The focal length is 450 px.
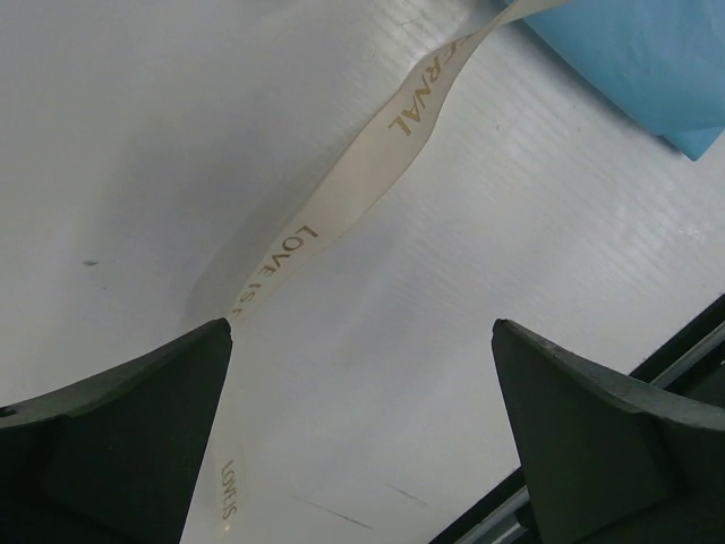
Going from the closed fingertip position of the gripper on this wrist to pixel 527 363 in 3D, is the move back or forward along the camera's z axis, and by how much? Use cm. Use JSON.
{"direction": "back", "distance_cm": 3.2}

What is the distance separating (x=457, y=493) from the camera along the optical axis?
0.29 m

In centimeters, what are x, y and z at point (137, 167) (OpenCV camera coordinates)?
(-9.7, -4.8, 18.7)

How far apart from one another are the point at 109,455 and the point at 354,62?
0.506ft

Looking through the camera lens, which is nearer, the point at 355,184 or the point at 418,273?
the point at 355,184

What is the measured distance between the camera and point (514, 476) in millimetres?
286

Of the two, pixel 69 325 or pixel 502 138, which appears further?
pixel 69 325

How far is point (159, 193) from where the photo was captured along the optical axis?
193 millimetres

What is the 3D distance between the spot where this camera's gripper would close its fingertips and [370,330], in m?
0.08

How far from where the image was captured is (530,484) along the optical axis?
0.12 meters

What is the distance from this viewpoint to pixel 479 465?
0.28 m

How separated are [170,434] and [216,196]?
0.12m

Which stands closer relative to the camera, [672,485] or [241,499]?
[672,485]

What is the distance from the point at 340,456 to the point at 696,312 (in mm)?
213

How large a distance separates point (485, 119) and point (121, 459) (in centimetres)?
17.2

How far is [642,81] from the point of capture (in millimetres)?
161

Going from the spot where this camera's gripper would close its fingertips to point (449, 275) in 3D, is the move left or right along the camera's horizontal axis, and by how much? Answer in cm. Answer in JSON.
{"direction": "right", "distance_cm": 4.3}

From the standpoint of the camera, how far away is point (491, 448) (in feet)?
0.89

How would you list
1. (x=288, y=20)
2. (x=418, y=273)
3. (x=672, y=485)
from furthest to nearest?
(x=418, y=273)
(x=288, y=20)
(x=672, y=485)

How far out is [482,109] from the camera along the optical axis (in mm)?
182

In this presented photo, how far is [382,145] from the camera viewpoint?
18.6cm

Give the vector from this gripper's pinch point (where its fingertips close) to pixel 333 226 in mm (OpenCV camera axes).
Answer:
(-12, -41, 51)

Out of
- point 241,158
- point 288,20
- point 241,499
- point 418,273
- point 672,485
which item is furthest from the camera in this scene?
point 241,499

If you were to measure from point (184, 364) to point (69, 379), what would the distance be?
0.558ft

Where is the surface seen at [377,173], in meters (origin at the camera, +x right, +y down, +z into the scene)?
(0.006, -0.045, 0.191)

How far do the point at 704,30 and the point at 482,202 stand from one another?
0.10 meters

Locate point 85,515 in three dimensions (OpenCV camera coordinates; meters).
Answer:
(-0.046, 0.039, 0.073)
